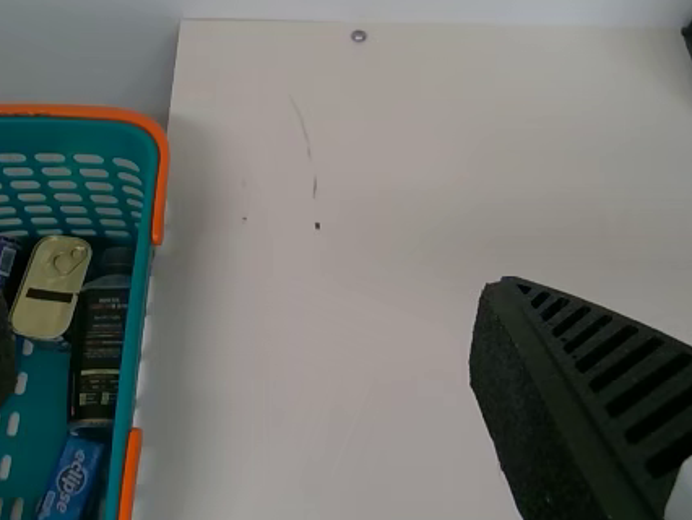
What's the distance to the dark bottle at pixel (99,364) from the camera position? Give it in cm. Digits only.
51.4
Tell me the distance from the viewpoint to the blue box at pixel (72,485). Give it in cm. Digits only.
51.1
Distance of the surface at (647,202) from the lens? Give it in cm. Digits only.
54.3
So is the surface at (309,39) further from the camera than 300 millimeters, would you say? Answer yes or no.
Yes.
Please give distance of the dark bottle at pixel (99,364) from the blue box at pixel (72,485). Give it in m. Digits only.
0.102
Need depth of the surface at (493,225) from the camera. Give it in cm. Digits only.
52.1
